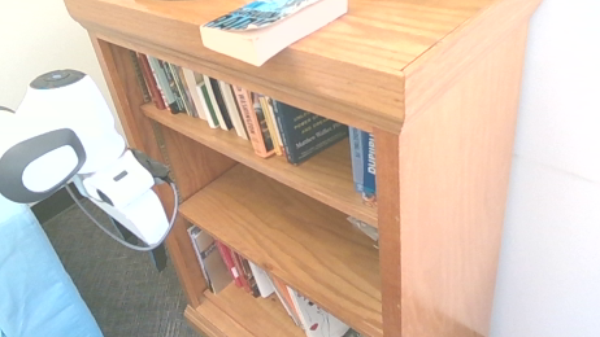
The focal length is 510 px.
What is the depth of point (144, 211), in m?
0.70
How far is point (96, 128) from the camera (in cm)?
67.3
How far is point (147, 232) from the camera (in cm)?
70.9
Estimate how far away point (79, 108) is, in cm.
65.1
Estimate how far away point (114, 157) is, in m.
0.70
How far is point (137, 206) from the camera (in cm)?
69.9
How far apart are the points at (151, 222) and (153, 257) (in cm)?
10.5
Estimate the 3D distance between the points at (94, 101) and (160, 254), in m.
0.27
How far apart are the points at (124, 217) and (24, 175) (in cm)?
17.6
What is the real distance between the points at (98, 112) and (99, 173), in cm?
8.7
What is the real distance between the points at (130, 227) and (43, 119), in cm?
21.0
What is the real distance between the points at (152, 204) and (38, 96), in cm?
20.4
